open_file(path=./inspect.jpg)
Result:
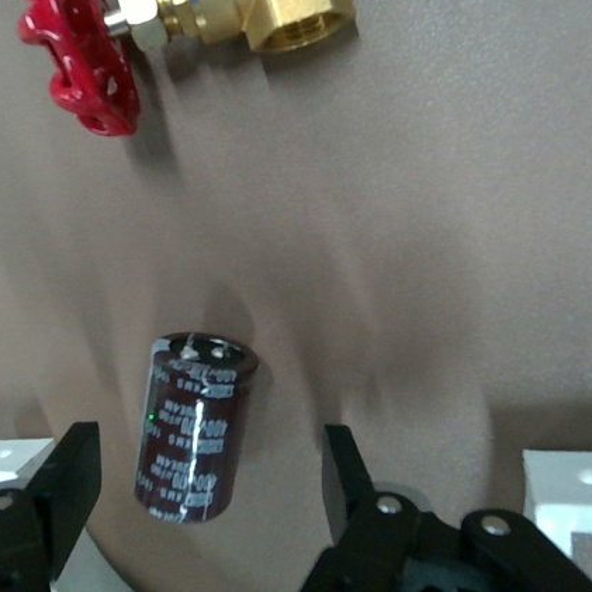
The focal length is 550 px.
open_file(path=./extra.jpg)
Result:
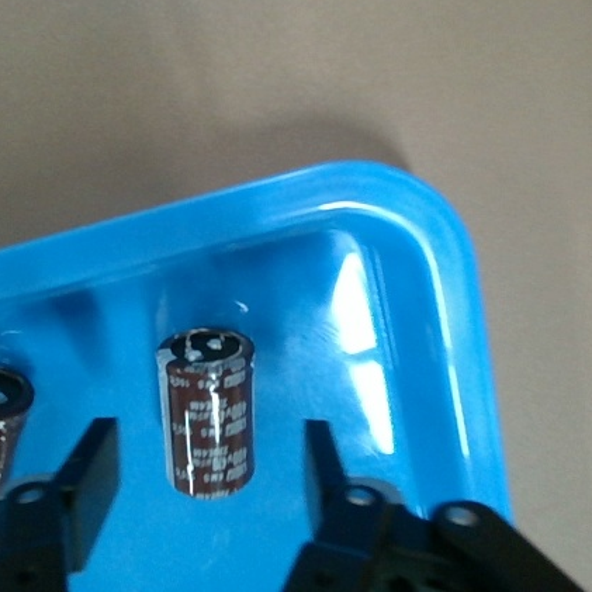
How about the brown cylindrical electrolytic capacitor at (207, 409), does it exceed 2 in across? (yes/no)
No.
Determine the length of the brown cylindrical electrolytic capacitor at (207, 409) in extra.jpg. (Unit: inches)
2.1 in.
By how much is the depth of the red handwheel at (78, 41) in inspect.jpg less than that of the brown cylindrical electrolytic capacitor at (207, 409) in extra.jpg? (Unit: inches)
1.4 in.
